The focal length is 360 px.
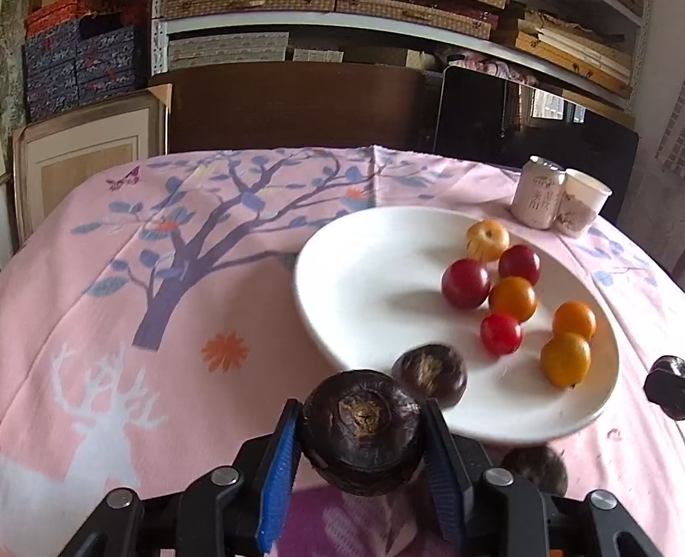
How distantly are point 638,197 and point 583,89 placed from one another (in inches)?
21.71

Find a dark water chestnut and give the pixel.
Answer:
(361,440)

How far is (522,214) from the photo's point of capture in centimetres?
44.1

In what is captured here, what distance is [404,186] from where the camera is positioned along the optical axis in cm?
48.1

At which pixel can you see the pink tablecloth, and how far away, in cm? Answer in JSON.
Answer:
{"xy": [92, 311], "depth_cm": 23.9}

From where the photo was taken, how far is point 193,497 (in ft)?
0.204

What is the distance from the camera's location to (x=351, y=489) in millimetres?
95

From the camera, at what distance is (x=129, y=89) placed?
963 millimetres

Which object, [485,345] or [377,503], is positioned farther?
[485,345]

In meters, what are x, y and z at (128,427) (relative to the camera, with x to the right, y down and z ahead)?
(-0.128, 0.083, 0.170)

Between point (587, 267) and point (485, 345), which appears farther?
point (587, 267)

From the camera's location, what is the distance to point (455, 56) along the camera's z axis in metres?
1.091

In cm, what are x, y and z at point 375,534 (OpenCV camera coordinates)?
(1.5, 12.2, 13.9)

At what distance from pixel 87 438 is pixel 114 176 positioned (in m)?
0.474

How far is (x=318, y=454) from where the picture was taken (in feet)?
0.318

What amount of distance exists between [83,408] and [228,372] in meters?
0.102

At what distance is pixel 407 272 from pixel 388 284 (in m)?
0.026

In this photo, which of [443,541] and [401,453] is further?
[443,541]

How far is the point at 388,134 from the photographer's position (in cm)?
113.5

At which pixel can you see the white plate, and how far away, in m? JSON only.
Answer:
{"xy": [365, 264], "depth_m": 0.299}
